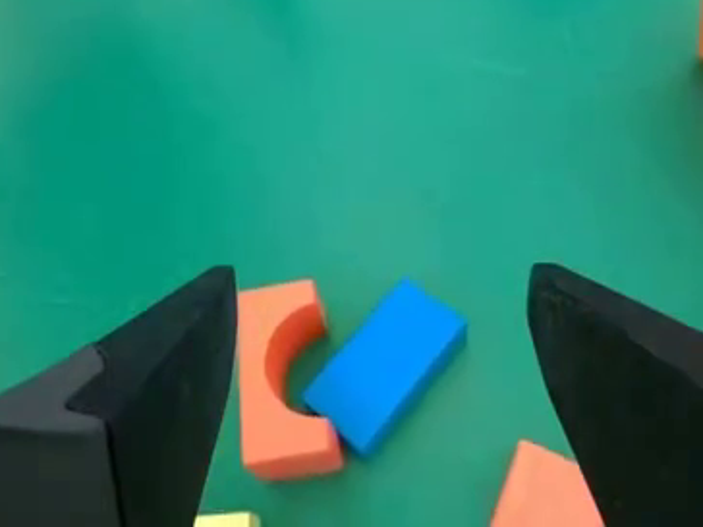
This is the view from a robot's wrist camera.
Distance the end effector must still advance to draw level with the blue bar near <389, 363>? 3.4 inches
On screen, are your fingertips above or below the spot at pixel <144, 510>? above
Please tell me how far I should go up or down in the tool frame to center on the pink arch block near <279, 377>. down: 3.5 inches
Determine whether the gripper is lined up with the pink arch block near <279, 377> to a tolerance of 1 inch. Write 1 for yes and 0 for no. 0
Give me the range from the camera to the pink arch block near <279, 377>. 8.8 inches
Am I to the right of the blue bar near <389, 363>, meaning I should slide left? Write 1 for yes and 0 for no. 0
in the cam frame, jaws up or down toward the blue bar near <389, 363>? down
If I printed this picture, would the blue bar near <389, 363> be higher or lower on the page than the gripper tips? lower
